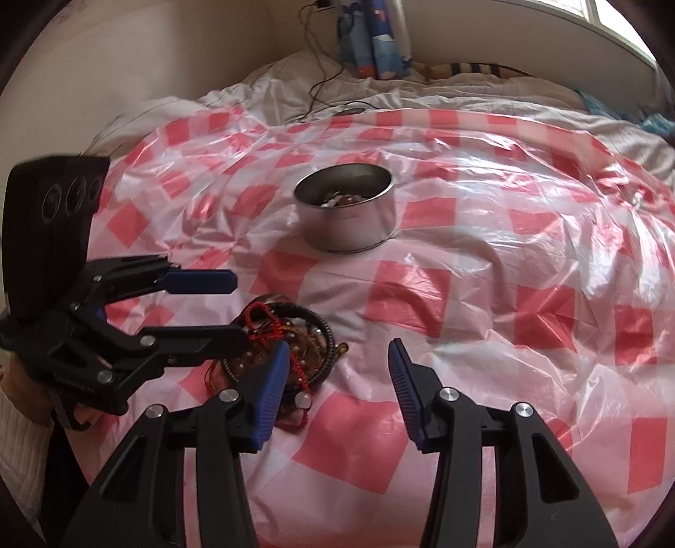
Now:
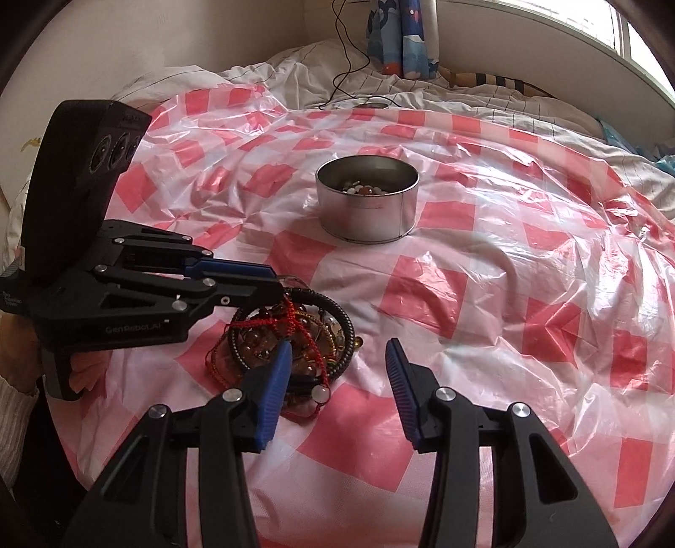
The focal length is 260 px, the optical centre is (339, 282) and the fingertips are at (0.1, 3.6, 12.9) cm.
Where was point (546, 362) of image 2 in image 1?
[541, 350]
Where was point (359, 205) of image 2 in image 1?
[336, 216]
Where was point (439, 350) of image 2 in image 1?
[428, 350]
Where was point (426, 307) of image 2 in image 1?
[410, 309]
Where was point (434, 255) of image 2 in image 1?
[416, 255]
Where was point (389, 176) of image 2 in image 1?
[367, 182]
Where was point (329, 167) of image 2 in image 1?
[306, 182]
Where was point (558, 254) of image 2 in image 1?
[545, 236]
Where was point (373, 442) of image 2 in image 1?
[364, 447]
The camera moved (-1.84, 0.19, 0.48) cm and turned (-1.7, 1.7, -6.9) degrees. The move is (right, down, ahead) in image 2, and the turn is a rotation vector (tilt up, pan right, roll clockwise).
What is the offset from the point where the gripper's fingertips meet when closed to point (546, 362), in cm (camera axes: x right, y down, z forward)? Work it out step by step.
Same point in image 1: (541, 350)
Lens distortion: too large to triangulate
Estimated depth ≈ 13.1 cm
Right of the camera ≈ 14.4 cm
Down from the camera ≈ 5.5 cm
Offset = (right, down, depth) - fingertips = (14.4, 5.5, 13.1) - (0.1, 3.6, 12.9) = (14.3, 1.9, 0.2) cm
Between the fingers? no
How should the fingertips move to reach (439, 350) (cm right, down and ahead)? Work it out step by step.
Same point in image 1: (428, 350)
Lens distortion: too large to triangulate
Estimated depth ≈ 15.7 cm
Right of the camera ≈ 6.6 cm
Down from the camera ≈ 4.4 cm
Offset = (right, down, depth) - fingertips = (6.6, 4.4, 15.7) - (0.1, 3.6, 12.9) = (6.5, 0.8, 2.8) cm
Between the fingers? no
